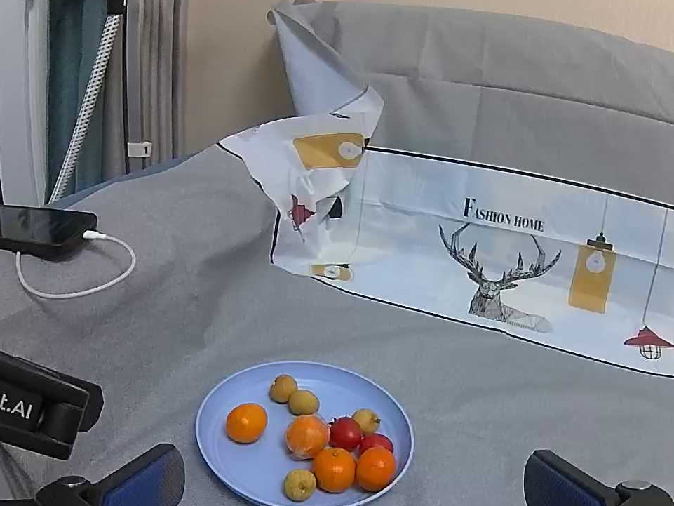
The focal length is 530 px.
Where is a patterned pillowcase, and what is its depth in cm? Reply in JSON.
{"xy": [604, 264], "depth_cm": 72.4}
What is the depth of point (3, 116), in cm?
91.2
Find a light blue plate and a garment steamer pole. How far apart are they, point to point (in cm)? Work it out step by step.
Light blue plate: pixel (227, 468), depth: about 43.1 cm
Garment steamer pole: pixel (115, 19), depth: about 71.6 cm
Difference in the image plane: about 71.4 cm
Depth difference = 71.6 - 43.1 = 28.5 cm
Straight-line distance = sqrt(difference in the image plane^2 + depth difference^2) = sqrt(71.4^2 + 28.5^2) = 76.9 cm
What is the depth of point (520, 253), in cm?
76.9
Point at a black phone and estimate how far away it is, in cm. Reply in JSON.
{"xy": [24, 227], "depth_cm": 41.4}
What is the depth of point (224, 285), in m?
0.61
